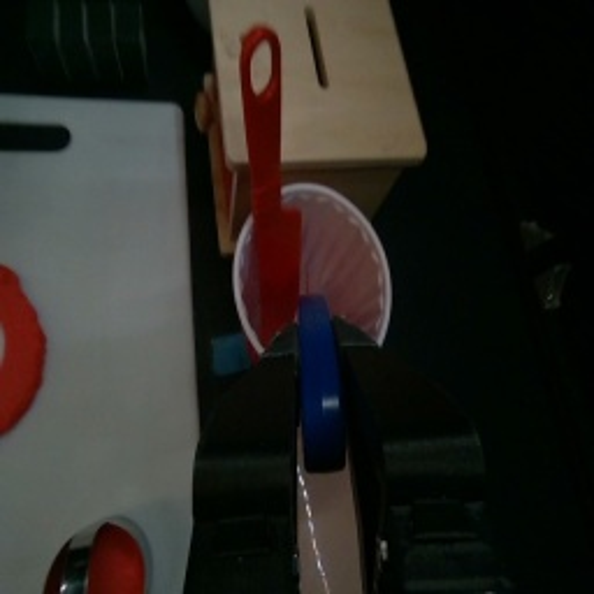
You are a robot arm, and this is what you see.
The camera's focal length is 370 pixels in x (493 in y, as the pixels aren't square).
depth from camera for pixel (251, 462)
0.072 m.
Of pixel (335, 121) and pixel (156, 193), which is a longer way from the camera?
Pixel (156, 193).
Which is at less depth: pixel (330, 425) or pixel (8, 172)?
Pixel (330, 425).
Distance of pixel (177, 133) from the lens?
0.325 m.
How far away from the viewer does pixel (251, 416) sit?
0.082 m.
